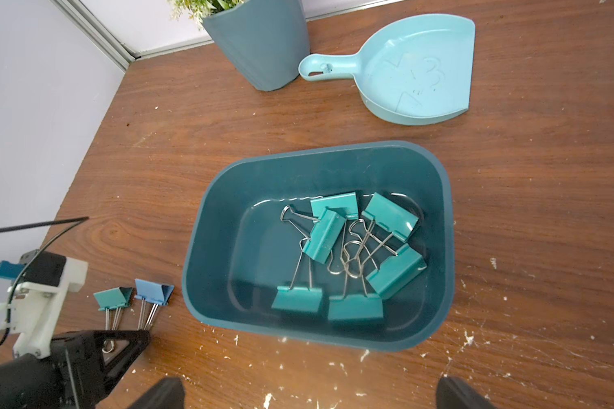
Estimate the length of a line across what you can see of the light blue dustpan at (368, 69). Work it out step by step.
Real size ≈ 20.5 cm
Edge pixels: (299, 69), (471, 69)
Size in pixels = 471 − 299 = 172 px
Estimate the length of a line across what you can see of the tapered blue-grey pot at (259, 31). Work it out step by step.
Real size ≈ 11.5 cm
Edge pixels: (229, 60), (305, 19)
Size in pixels = √((305 − 229)² + (60 − 19)²) = 86 px
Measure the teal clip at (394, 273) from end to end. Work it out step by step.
Real size ≈ 5.1 cm
Edge pixels: (375, 289), (418, 253)
Size in pixels = √((418 − 375)² + (289 − 253)²) = 56 px
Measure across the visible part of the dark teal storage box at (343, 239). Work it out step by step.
Real size ≈ 25.1 cm
Edge pixels: (197, 218), (454, 255)
Size in pixels = √((454 − 197)² + (255 − 218)²) = 260 px
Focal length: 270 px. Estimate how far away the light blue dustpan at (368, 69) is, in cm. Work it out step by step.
Distance from the camera = focal length × real size / size in pixels = 270 × 20.5 / 172 = 32.2 cm
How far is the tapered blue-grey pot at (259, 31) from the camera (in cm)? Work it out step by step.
Distance from the camera = focal length × real size / size in pixels = 270 × 11.5 / 86 = 36.1 cm
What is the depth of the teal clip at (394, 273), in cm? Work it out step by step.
Distance from the camera = focal length × real size / size in pixels = 270 × 5.1 / 56 = 24.6 cm
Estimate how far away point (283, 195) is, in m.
0.339
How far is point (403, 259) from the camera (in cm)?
26.3
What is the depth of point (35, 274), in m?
0.253
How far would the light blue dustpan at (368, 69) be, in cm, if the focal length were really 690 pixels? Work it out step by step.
Distance from the camera = focal length × real size / size in pixels = 690 × 20.5 / 172 = 82.2 cm
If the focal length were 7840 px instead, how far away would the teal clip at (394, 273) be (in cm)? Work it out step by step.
Distance from the camera = focal length × real size / size in pixels = 7840 × 5.1 / 56 = 714.0 cm
